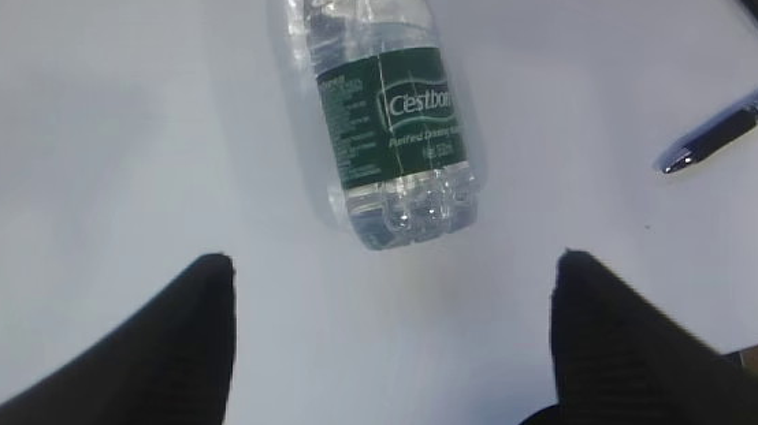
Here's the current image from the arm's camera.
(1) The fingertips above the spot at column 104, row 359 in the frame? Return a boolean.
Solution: true
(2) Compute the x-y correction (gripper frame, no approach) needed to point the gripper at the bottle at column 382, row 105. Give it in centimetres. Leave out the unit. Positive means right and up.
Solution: -0.3, -2.2
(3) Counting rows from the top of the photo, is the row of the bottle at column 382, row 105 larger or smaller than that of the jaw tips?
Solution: smaller
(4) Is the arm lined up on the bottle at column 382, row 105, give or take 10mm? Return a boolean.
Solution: false
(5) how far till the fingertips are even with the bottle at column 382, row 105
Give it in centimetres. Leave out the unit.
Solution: 16.7
